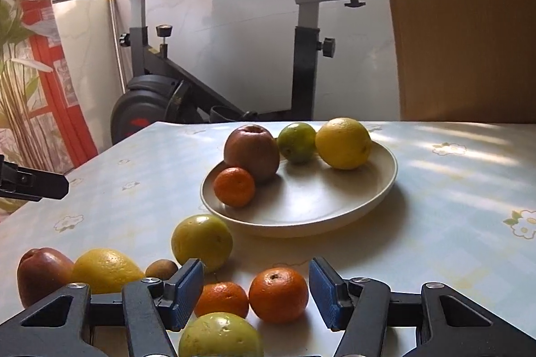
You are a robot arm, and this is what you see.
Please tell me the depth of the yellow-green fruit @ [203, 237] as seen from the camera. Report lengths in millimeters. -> It's 244 mm away.
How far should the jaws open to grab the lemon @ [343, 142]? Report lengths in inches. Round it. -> My estimate is 2 in.
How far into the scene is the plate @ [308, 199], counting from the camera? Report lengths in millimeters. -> Maybe 324 mm.
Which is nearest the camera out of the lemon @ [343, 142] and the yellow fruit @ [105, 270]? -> The yellow fruit, by the look of it.
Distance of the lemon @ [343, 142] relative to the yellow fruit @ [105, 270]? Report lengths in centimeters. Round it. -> My estimate is 25 cm.
